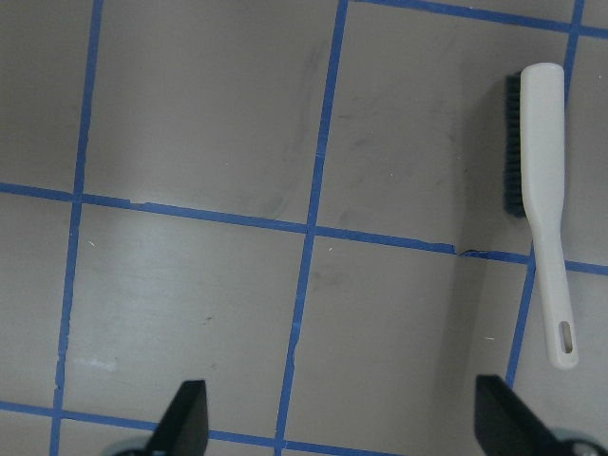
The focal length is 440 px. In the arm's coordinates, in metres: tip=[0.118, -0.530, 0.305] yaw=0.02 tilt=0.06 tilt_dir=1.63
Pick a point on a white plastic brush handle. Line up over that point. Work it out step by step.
White plastic brush handle: pixel (541, 99)
Going straight down, the gripper lands at: (319, 272)
Offset right in the image ≈ 0.205 m
Offset up in the image ≈ 0.164 m
Image right, in the arm's axes = (cos(yaw), sin(yaw)) = (cos(0.02), sin(0.02)) = (1.000, 0.020)
Image up, in the arm's axes = (-sin(yaw), cos(yaw)) = (-0.020, 1.000)
Move = offset right * image right + offset up * image up = 0.205 * (1.000, 0.020) + 0.164 * (-0.020, 1.000) = (0.202, 0.168) m
Target = tip + move = (0.118, -0.530) + (0.202, 0.168) = (0.320, -0.362) m
Length of the move = sqrt(0.202^2 + 0.168^2) = 0.263 m
Lined up before moving (within 0.02 m)? 0.263 >= 0.02, so no
